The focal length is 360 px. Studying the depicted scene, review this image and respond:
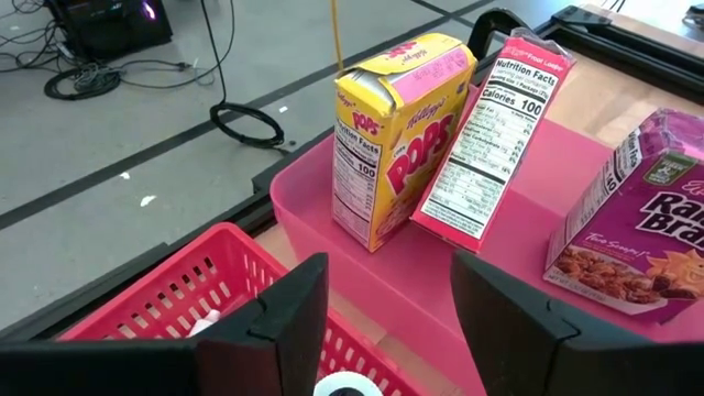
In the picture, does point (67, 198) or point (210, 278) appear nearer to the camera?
point (210, 278)

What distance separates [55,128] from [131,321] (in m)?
1.82

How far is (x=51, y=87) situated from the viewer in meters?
1.66

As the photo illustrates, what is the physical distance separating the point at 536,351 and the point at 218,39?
234.5cm

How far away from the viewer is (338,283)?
218mm

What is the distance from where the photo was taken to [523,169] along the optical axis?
0.29 metres

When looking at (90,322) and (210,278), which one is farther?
(210,278)

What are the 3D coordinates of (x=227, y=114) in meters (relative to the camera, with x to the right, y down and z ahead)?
(-0.546, -0.370, 1.517)

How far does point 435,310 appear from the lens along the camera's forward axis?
0.23 m

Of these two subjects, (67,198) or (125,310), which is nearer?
(125,310)

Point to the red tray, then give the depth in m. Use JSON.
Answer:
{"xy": [177, 303], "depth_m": 0.189}

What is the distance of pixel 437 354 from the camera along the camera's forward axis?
0.19 m

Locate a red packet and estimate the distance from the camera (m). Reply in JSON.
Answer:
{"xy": [484, 144], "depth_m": 0.194}

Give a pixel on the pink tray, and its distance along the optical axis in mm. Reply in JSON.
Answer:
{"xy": [331, 224], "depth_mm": 266}

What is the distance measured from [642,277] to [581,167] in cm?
8.6

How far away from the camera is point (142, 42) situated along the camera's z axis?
6.274 feet

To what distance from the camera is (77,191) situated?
51.26 inches

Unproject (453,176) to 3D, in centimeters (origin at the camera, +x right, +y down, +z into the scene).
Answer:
(5.5, -1.4, 19.8)

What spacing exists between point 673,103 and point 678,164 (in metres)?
0.34

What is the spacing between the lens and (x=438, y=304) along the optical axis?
235 millimetres

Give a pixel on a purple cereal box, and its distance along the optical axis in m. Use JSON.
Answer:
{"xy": [638, 215], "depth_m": 0.184}
